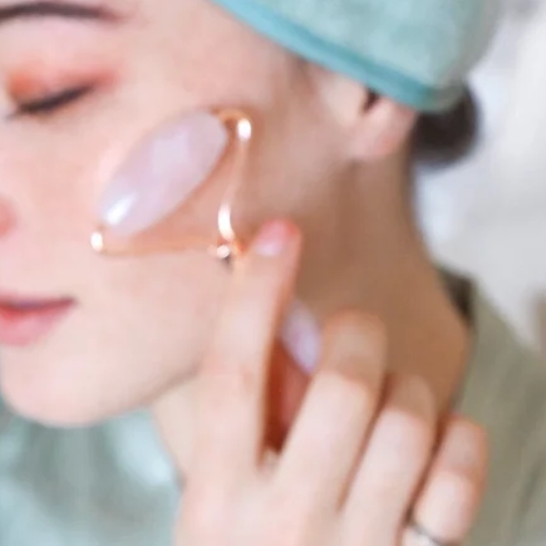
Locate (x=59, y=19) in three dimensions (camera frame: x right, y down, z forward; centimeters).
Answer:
(-11, -13, 66)

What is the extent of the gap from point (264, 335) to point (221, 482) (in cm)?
8

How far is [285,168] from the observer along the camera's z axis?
0.72 metres

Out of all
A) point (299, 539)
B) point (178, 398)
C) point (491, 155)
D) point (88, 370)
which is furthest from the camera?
point (491, 155)

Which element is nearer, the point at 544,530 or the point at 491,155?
the point at 544,530

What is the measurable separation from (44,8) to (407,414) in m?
0.29

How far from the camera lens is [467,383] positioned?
82cm

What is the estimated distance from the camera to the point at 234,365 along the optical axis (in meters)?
0.60

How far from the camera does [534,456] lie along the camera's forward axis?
0.79 meters

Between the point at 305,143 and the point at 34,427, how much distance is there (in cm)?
33

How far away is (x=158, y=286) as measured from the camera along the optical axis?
69 centimetres

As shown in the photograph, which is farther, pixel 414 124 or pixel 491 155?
pixel 491 155

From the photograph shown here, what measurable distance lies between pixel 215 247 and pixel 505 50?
0.88 meters

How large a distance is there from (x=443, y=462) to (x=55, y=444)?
0.39m

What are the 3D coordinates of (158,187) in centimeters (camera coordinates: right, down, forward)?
(-6, -5, 67)

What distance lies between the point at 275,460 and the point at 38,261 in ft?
0.59

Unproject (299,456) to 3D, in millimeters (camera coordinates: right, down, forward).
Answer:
(13, 89, 584)

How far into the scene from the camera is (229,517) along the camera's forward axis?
0.60 meters

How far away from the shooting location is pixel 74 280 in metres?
0.69

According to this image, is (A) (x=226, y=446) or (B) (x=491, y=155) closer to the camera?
(A) (x=226, y=446)

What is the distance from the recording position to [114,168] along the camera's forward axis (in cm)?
67

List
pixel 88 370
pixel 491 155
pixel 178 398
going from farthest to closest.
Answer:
pixel 491 155
pixel 178 398
pixel 88 370

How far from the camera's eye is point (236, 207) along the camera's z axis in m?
0.69
